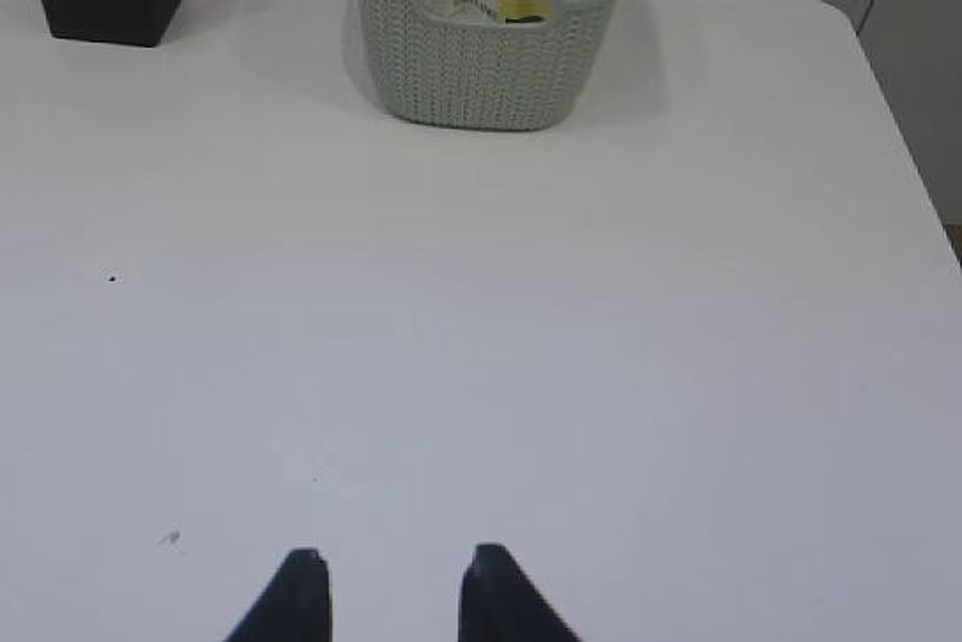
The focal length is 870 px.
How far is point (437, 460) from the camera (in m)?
0.396
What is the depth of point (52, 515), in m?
0.373
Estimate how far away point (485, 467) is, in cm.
39.5
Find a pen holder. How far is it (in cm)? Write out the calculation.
Position in the image: (444, 71)
Endpoints: (370, 65), (591, 65)
Span in pixels = 591 - 370 = 221 px
Real span ≈ 13.1 cm
Distance from the camera = focal length · real span / span in pixels = 870 · 13.1 / 221 = 51.6 cm
